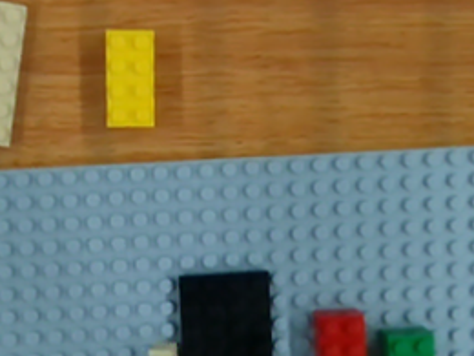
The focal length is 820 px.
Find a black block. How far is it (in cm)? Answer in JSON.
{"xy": [225, 302], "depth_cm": 28.5}
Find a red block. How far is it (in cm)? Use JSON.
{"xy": [340, 325], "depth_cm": 28.4}
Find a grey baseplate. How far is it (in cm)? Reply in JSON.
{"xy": [436, 238], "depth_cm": 29.3}
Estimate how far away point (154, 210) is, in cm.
28.7
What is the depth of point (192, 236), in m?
0.288
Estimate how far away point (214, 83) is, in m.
0.285
